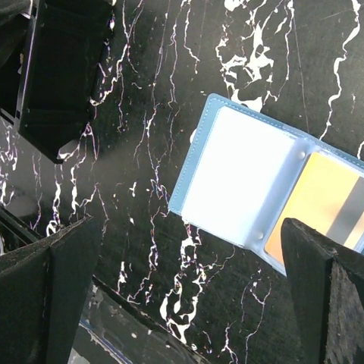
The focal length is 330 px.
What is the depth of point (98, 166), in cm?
36.5
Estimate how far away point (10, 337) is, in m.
0.079
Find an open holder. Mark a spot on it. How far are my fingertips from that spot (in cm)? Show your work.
Where the fingertips would meet: at (188, 224), depth ≈ 14.9 cm
Open holder: at (240, 182), depth ≈ 24.5 cm
Ahead = object depth − fingertip depth = 24.5 − 14.9 = 9.6 cm
Right of the fingertips ≈ 3.4 cm
Down from the fingertips ≈ -2.0 cm
Distance = √(ahead² + right² + down²) = √(9.6² + 3.4² + (-2.0)²) = 10.4 cm
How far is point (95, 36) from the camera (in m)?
0.318
